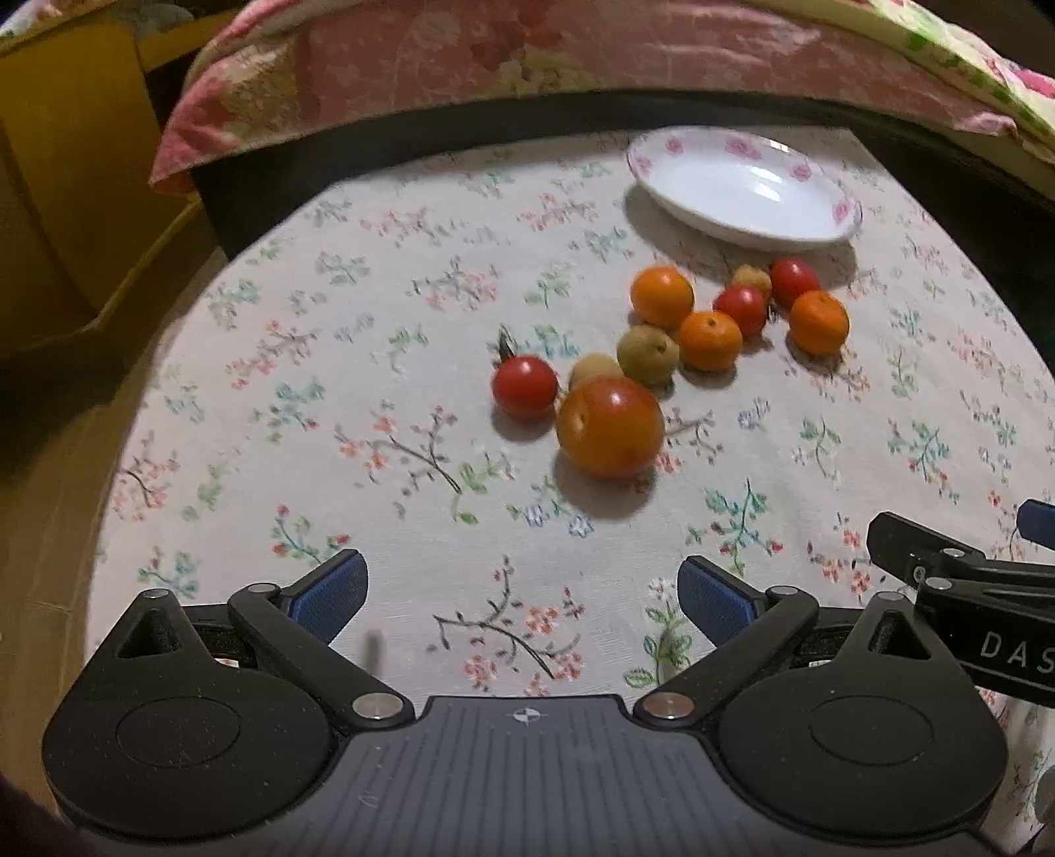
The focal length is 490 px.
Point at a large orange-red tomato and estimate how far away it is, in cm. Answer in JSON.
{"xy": [610, 420], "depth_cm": 17.8}
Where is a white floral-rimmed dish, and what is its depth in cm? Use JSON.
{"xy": [742, 188], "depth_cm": 32.7}
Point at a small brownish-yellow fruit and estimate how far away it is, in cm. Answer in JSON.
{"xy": [745, 275], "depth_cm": 25.0}
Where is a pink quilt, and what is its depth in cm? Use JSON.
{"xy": [291, 70], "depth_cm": 30.7}
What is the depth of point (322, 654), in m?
0.071
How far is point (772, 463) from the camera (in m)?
0.203
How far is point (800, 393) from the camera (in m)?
0.224
